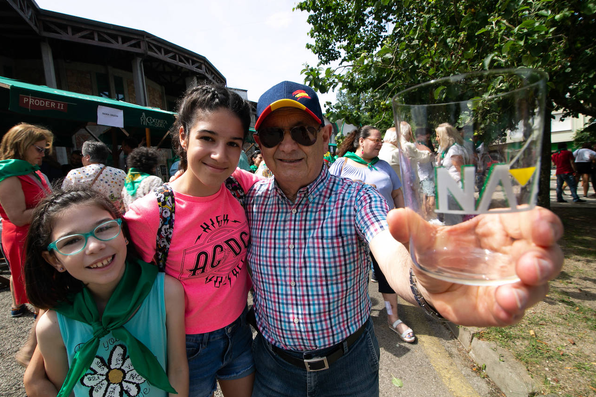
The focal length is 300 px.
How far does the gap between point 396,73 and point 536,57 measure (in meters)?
1.68

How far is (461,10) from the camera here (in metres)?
3.91

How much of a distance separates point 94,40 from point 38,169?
982cm

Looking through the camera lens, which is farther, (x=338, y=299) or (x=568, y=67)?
(x=568, y=67)

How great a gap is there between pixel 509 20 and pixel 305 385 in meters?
3.96

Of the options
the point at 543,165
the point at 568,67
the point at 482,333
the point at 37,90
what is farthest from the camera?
the point at 543,165

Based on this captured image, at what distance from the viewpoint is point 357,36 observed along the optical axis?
10280 mm

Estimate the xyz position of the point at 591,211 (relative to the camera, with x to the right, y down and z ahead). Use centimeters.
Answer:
(773, 35, 809)

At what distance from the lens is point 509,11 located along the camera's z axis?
2718 millimetres

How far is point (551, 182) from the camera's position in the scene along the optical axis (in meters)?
17.4

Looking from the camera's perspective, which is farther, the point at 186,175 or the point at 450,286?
the point at 186,175

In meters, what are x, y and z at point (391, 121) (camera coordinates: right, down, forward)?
(1.34, -1.11, 4.35)

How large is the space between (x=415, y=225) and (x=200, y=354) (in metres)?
1.31

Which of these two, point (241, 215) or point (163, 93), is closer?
point (241, 215)

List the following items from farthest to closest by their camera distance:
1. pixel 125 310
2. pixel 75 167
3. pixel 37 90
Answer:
1. pixel 75 167
2. pixel 37 90
3. pixel 125 310

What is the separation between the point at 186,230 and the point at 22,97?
4753mm

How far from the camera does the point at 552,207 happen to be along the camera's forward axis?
8.68 m

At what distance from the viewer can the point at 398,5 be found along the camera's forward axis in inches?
193

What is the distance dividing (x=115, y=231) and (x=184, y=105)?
0.70 meters

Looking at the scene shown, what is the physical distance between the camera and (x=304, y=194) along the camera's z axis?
138 cm

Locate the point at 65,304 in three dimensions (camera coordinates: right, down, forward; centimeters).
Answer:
(-104, 47, 129)

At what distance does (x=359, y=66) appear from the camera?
3893mm

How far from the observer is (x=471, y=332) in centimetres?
276
